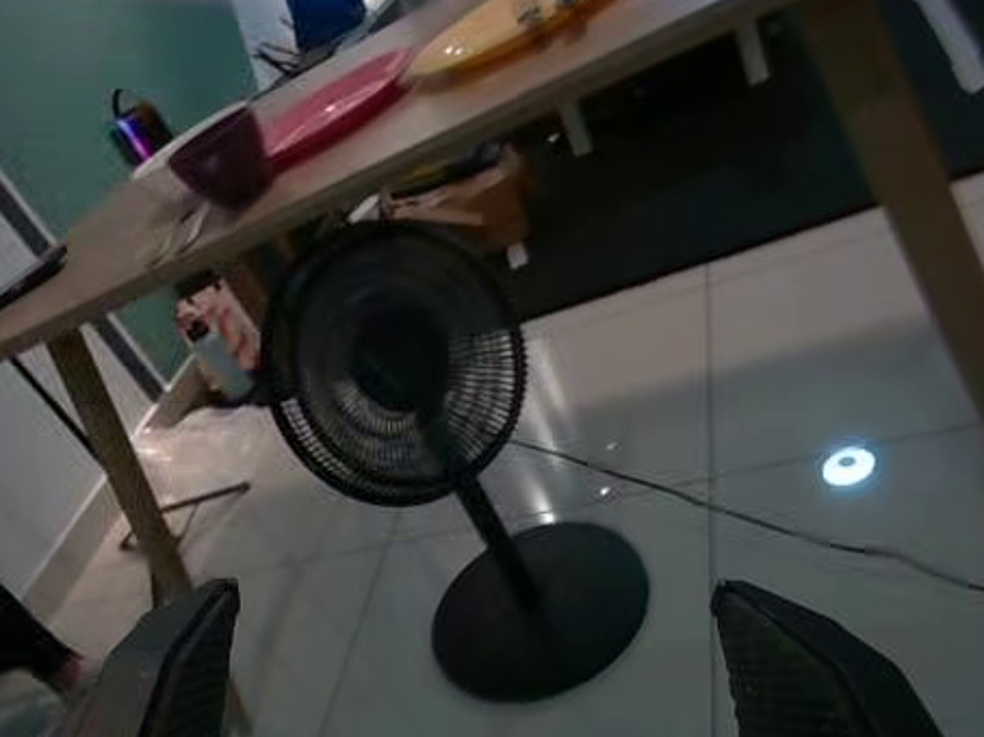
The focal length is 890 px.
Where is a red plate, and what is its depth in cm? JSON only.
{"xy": [347, 102], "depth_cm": 80.7}
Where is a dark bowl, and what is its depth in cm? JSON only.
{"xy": [222, 163], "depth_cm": 79.6}
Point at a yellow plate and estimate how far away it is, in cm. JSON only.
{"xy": [521, 22], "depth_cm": 71.4}
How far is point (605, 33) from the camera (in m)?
0.637
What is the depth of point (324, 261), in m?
0.934
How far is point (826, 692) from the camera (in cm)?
8.2
